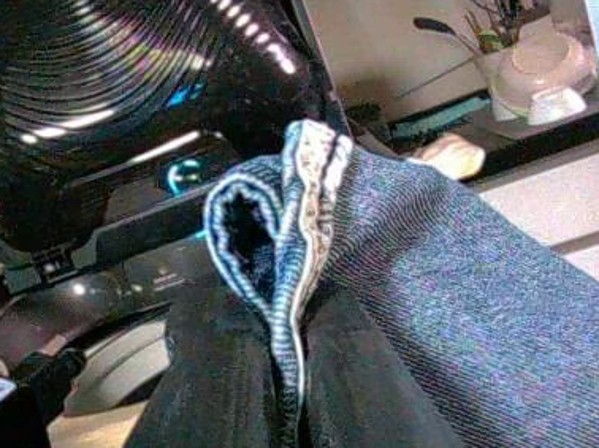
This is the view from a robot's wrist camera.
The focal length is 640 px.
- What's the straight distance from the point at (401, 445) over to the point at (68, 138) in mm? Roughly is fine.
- 757 mm.
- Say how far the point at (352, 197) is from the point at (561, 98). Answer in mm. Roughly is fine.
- 1041 mm.
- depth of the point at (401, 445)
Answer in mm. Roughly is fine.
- 64 mm.
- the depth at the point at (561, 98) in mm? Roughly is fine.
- 1052 mm.
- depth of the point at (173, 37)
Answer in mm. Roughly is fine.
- 730 mm.
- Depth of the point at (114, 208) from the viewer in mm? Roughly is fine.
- 800 mm.
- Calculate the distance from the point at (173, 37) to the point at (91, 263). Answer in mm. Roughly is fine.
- 297 mm.
